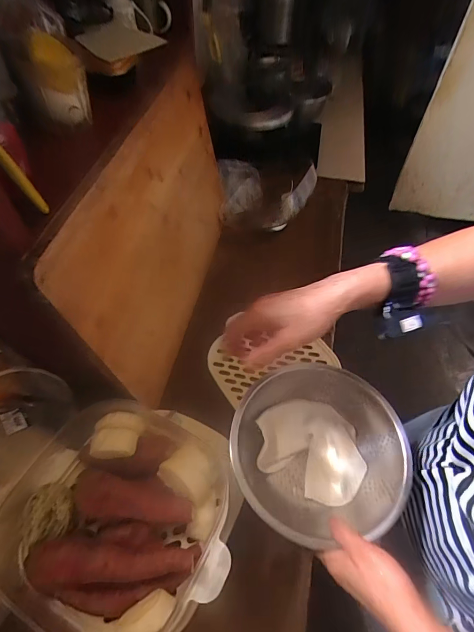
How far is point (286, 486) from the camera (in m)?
0.456
